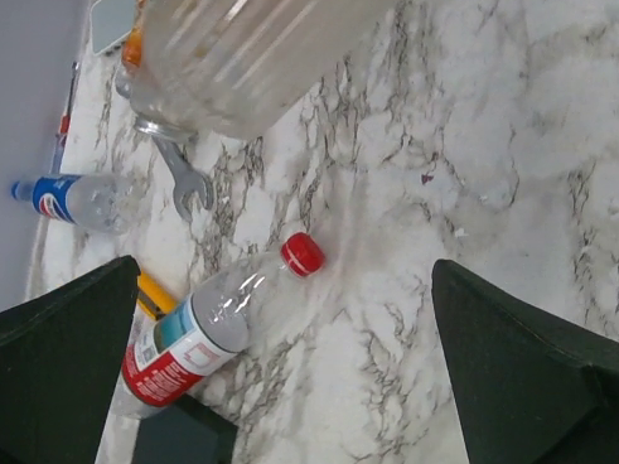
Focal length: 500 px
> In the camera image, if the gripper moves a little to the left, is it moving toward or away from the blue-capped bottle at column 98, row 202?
toward
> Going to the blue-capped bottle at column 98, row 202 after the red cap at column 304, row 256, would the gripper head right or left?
left
